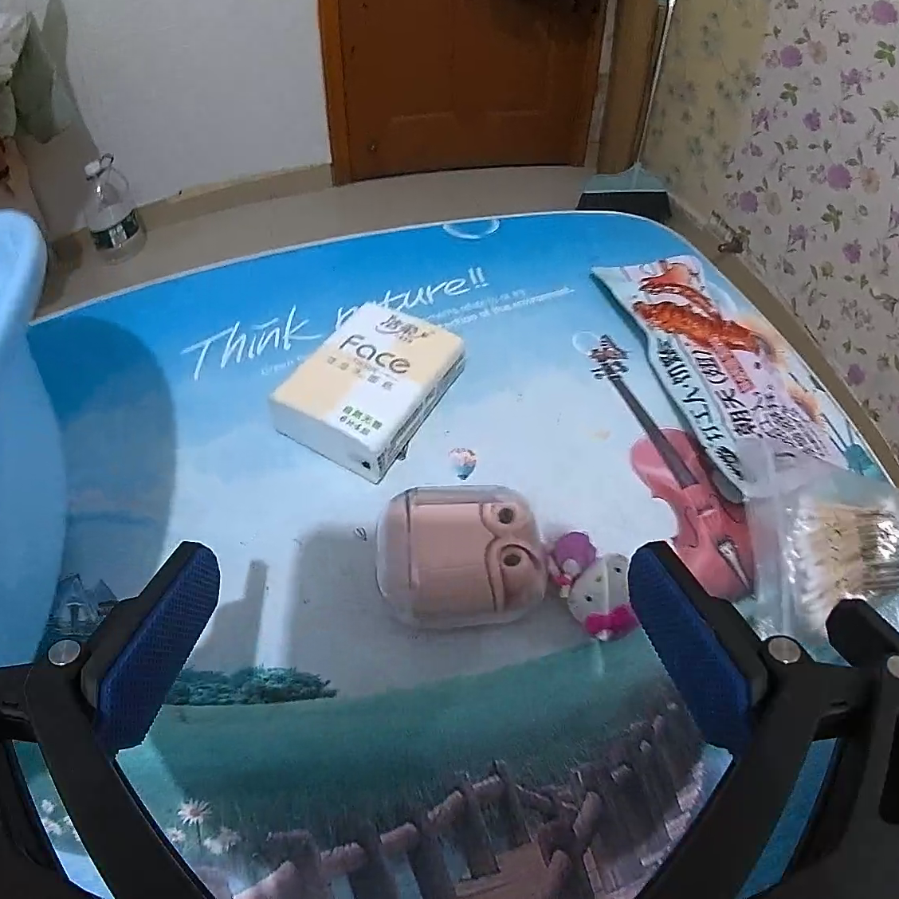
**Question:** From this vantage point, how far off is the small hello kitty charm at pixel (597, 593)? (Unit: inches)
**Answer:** 4.9 inches, roughly.

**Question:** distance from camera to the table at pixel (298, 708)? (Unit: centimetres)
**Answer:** Approximately 11.7 centimetres.

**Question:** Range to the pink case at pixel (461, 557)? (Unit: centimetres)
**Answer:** Close to 12.5 centimetres.

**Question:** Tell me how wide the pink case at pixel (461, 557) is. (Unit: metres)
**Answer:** It's about 0.048 metres across.

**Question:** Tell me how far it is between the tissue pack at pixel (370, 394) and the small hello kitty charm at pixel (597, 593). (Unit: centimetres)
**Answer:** Close to 9.7 centimetres.

